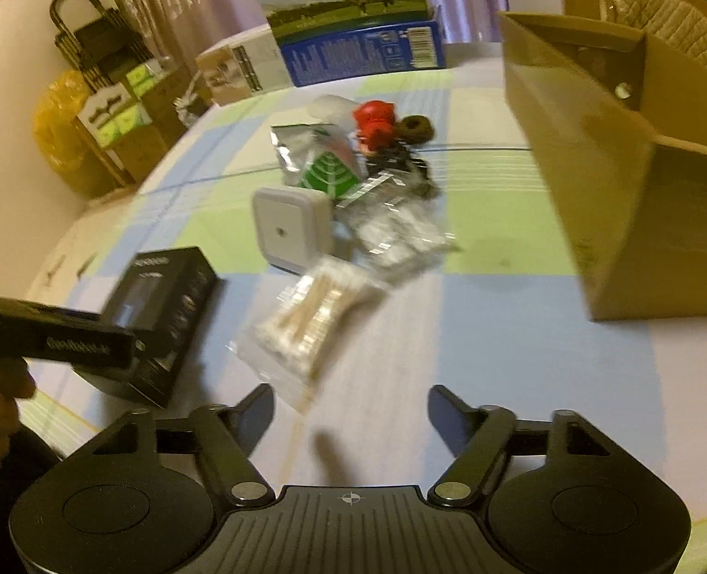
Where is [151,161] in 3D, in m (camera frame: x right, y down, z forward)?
(-0.725, -0.466, 1.040)

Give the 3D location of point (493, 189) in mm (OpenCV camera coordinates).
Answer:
(122, -86, 279)

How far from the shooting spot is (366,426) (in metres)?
0.186

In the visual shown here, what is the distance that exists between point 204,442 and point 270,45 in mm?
648

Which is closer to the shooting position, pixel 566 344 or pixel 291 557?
pixel 291 557

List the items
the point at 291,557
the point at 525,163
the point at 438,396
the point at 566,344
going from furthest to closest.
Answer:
the point at 525,163
the point at 566,344
the point at 438,396
the point at 291,557

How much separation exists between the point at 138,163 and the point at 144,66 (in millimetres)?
436

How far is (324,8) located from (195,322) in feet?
1.701

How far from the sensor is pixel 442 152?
1.078 ft

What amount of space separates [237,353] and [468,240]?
191mm

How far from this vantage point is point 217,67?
0.539 meters

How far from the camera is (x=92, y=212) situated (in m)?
1.170

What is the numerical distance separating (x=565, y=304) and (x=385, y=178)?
16.1 cm

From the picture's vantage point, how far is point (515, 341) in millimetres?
193

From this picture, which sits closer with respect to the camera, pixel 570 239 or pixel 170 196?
pixel 570 239

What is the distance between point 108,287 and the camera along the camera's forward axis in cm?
34.9

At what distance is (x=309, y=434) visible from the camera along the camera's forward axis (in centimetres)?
19.1

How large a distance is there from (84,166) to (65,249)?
0.371 m

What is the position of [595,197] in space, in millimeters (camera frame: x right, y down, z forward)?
(138, -53, 159)

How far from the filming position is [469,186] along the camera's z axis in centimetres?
28.8

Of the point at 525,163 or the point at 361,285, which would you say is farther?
the point at 525,163

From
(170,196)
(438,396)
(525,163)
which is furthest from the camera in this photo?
(170,196)

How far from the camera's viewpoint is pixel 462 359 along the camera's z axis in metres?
0.196
